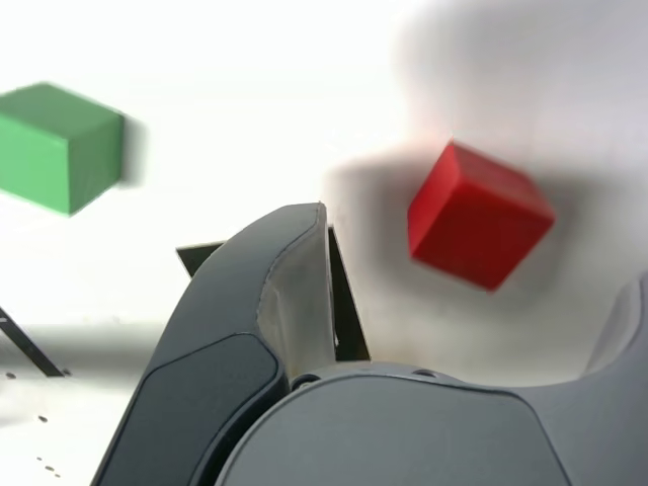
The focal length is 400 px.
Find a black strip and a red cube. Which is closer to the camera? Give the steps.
Black strip: pixel (16, 333), depth ≈ 31.2 cm
Red cube: pixel (478, 215), depth ≈ 14.7 cm
Compare the depths: 14.7 < 31.2
Answer: red cube
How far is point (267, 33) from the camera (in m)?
0.16
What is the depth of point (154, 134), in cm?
19.5
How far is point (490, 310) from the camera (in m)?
0.22
